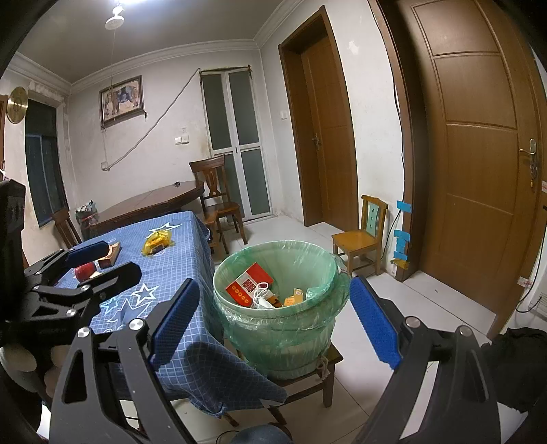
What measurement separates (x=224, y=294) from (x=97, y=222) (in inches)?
54.50

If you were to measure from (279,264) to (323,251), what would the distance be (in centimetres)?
12.2

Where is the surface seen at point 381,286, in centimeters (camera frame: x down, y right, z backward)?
(39.0, 67.9, -119.7)

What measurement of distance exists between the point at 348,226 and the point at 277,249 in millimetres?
1620

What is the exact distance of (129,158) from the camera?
6.271ft

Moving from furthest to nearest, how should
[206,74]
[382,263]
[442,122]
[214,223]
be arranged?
[206,74]
[214,223]
[382,263]
[442,122]

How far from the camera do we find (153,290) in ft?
1.169

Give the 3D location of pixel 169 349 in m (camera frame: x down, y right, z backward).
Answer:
(0.055, -0.047, -0.072)

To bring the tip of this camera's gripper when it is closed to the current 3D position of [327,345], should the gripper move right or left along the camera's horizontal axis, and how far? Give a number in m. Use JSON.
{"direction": "right", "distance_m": 0.115}

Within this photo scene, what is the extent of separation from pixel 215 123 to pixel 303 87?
1.101 meters

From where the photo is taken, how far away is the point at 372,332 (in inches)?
3.32

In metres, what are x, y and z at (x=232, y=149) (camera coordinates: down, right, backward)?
(-0.939, -0.534, -2.417)

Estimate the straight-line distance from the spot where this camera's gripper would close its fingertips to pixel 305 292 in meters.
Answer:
0.365

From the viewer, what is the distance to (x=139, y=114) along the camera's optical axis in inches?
70.60

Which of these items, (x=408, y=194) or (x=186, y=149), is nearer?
(x=408, y=194)

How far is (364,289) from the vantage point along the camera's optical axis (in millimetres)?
102

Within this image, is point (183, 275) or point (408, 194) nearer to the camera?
point (183, 275)

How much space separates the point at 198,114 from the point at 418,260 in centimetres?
259.2

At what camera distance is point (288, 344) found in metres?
0.299

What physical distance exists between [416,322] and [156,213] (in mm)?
1394

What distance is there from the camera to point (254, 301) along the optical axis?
1.238 ft

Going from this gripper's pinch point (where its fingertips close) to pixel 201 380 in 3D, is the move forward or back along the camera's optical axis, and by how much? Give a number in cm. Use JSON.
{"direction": "forward", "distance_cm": 9.3}

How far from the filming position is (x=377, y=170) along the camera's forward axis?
3.878 feet

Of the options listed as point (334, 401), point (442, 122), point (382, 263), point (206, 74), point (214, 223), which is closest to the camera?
point (334, 401)

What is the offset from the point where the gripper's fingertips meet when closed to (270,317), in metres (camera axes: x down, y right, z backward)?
(0.098, -0.008, -0.161)

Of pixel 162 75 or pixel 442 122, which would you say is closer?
pixel 442 122

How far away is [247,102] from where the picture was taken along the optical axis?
7.501 feet
